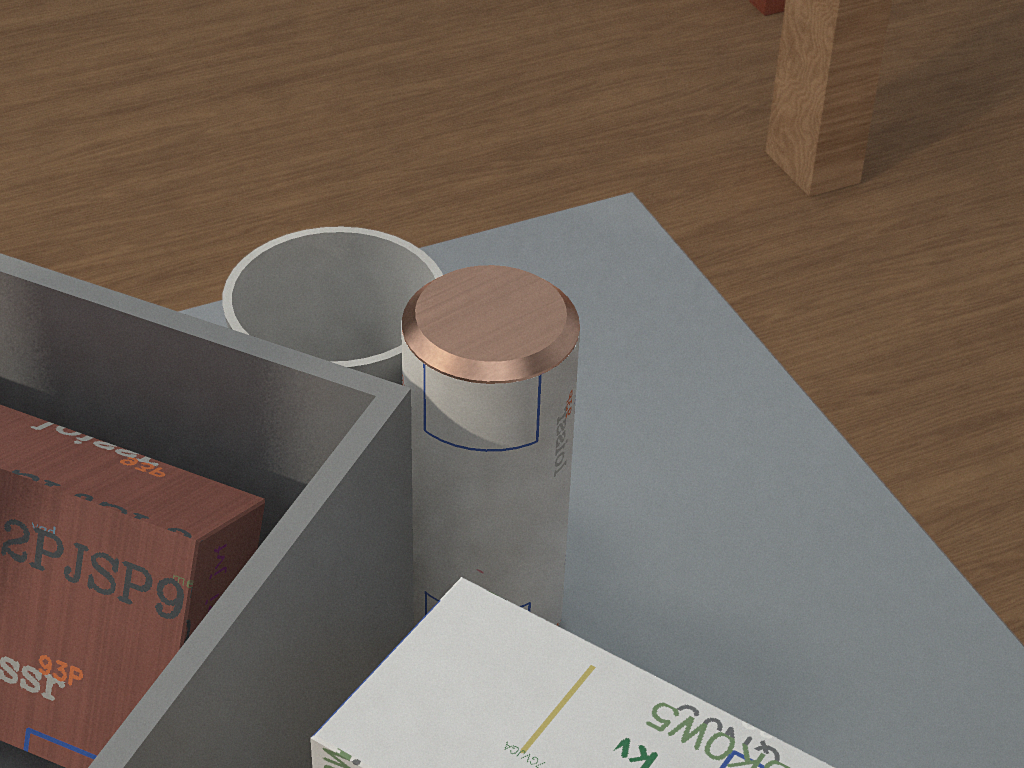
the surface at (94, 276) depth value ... 1.88 meters
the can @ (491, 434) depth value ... 0.57 meters
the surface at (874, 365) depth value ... 1.81 meters
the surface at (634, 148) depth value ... 2.06 meters
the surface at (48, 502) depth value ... 0.57 meters
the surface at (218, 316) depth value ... 0.78 meters
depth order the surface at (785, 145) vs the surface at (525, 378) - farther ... the surface at (785, 145)
